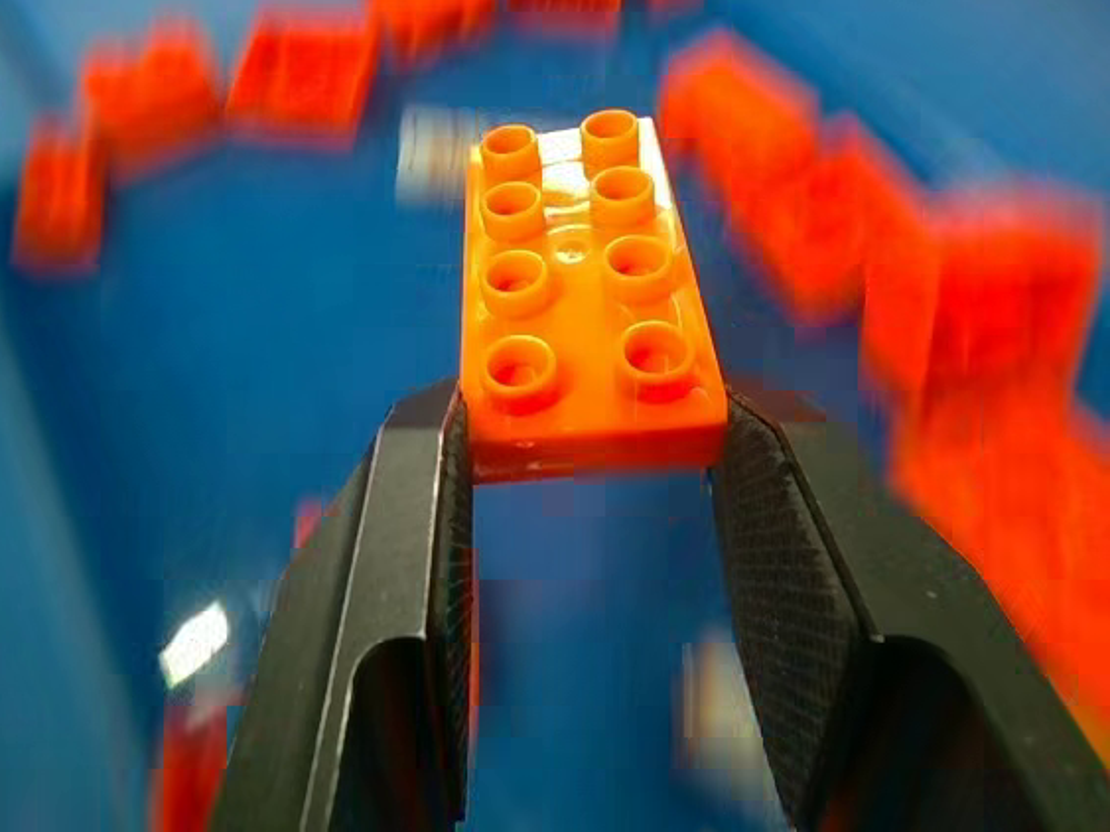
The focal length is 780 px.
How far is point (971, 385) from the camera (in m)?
0.140
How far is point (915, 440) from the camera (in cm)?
13.7
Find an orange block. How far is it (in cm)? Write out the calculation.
Position in the image: (582, 290)
Opposite edges: (465, 303), (696, 284)
Apparent size = √((696 - 465)² + (303 - 284)²) = 232 px
Real size ≈ 3.0 cm
Depth = focal length × real size / apparent size = 780 × 3.0 / 232 = 10.1 cm
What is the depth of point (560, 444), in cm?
8.8
